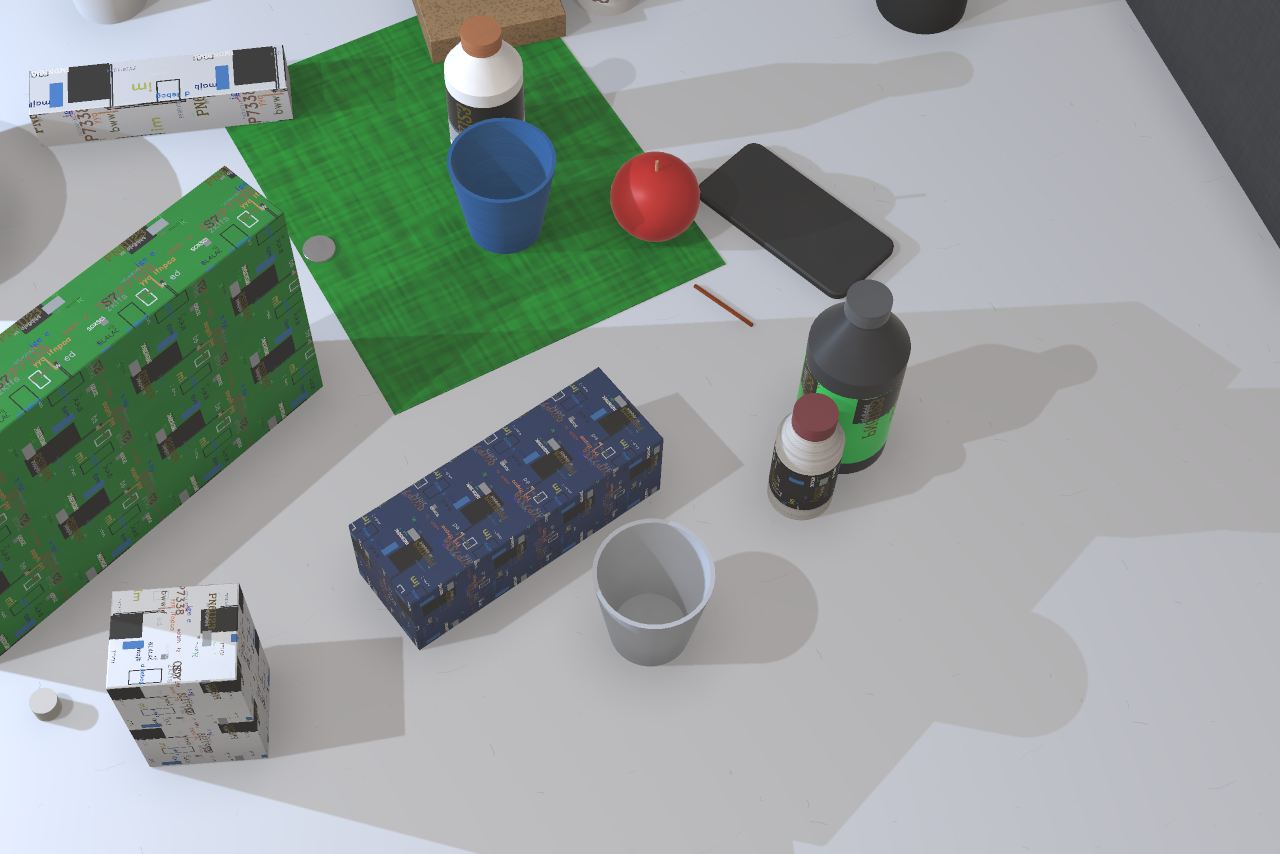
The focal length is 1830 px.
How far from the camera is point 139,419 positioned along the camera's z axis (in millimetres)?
1165

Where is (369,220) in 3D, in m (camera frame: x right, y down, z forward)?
(-0.207, -0.158, 1.402)

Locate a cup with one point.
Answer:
(652, 588)

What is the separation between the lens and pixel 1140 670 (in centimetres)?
122.4

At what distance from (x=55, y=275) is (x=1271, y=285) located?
3.011 feet

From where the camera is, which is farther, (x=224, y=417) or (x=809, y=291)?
(x=809, y=291)

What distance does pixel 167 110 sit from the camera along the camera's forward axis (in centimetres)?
141.8

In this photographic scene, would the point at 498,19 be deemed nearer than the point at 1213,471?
No

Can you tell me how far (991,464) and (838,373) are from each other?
0.566ft

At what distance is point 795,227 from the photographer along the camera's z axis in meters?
1.399

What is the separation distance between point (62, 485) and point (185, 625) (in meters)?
0.136

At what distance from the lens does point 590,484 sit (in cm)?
120.6

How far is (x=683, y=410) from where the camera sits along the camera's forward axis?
132.1 centimetres

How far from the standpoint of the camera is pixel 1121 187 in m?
1.438

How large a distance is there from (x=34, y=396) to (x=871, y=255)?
626 mm

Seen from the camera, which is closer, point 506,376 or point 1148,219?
point 506,376

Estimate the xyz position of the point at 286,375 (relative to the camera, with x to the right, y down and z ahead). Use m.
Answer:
(-0.246, -0.036, 1.274)

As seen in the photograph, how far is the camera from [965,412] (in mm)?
1326
